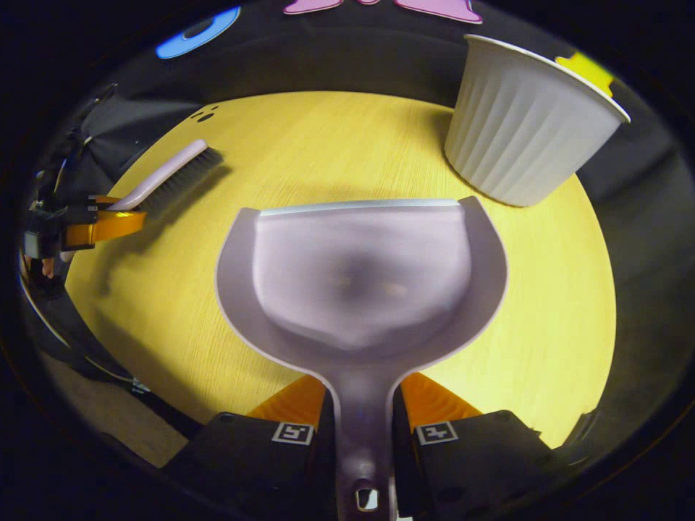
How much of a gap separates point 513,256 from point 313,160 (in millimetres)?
292

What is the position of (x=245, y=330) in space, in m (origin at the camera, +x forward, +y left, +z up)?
(0.131, 0.066, -0.050)

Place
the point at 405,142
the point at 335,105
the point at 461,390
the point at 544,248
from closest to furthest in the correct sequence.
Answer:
1. the point at 461,390
2. the point at 544,248
3. the point at 405,142
4. the point at 335,105

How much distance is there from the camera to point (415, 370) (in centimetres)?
11.2

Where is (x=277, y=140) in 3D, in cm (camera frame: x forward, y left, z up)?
(32.0, 11.8, 22.3)

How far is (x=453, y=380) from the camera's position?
0.168 meters

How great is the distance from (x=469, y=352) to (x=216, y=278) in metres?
0.226

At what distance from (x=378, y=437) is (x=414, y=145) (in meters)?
0.378

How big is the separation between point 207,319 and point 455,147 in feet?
1.261

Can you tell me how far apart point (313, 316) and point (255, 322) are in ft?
0.146

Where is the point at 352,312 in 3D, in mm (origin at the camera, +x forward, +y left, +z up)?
(169, -4, -45)

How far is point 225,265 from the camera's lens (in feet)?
0.522

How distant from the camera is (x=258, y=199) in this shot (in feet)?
0.869

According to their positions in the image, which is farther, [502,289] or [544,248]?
[544,248]

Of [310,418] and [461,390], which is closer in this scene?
[310,418]

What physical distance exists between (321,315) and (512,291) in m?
0.199

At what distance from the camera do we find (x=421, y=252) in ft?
0.583

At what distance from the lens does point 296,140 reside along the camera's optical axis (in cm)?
31.6

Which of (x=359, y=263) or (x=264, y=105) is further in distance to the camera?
(x=264, y=105)

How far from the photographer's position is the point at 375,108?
1.167 ft

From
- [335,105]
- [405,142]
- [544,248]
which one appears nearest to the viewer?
[544,248]

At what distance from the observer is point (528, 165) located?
17.1cm

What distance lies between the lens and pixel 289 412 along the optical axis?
8.2cm
